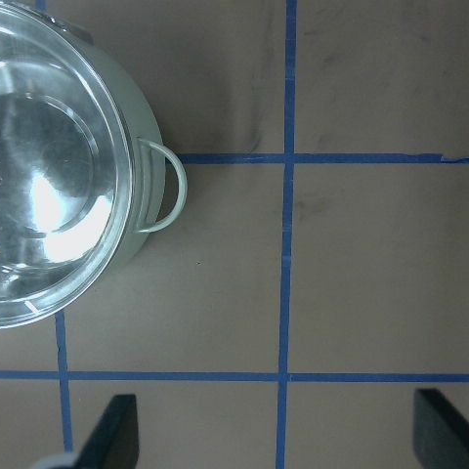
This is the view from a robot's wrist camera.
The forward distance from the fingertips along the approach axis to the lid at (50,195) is 27.2 cm.
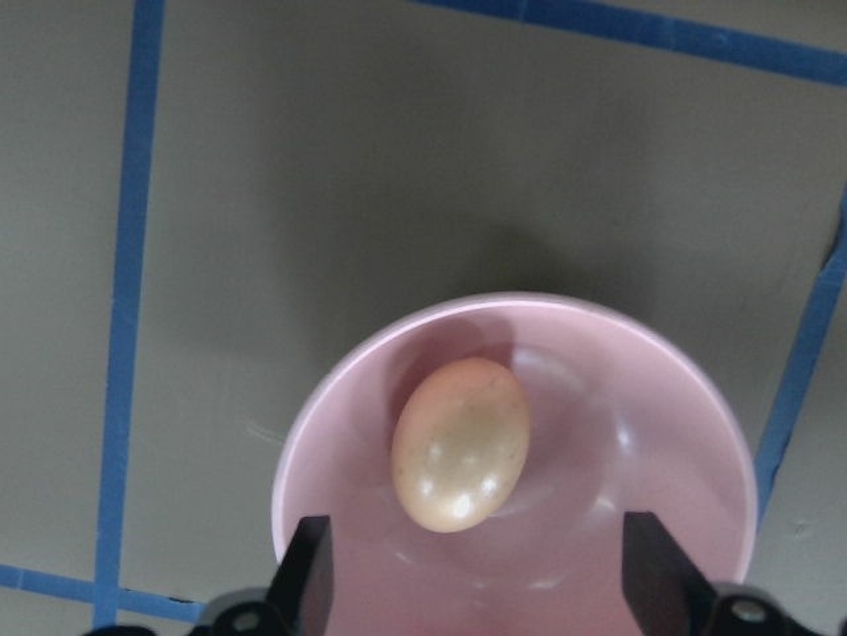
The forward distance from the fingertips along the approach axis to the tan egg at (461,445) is 3.0 cm.
